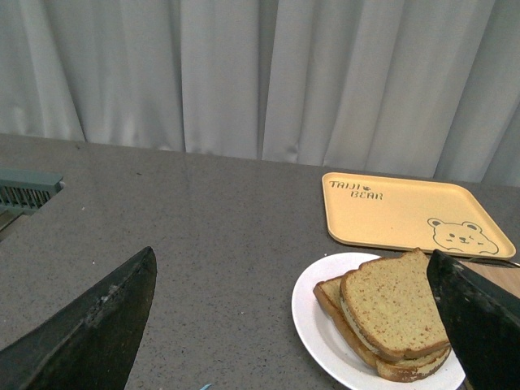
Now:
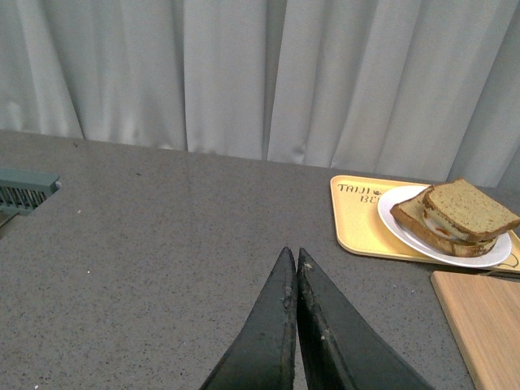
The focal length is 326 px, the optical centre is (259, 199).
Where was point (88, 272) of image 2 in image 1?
[94, 263]
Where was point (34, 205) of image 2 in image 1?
[39, 205]
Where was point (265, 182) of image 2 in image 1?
[260, 180]
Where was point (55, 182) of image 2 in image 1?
[59, 182]
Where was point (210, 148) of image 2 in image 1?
[207, 148]
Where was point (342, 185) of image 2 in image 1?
[333, 182]
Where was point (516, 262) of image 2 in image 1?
[496, 250]
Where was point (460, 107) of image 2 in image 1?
[443, 106]
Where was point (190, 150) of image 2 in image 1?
[188, 151]
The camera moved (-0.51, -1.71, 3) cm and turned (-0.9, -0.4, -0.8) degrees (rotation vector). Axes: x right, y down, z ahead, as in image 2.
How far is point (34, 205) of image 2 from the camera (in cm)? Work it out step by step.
Same point in image 1: (39, 205)
Lens distortion: small
With the camera's turn undone = (39, 205) rotated by (0.9, 0.4, 0.8) degrees = (42, 197)
Shift in x = 42 - 34 = 8 px, too small to triangulate
Depth by eye ≈ 62.5 cm
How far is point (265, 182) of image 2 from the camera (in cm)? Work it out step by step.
Same point in image 1: (260, 180)
Lens distortion: small
With the camera's turn undone = (260, 180) rotated by (0.9, 0.4, 0.8) degrees = (263, 175)
Shift in y = 175 - 182 = -7 px, too small to triangulate
Depth by eye ≈ 66.2 cm
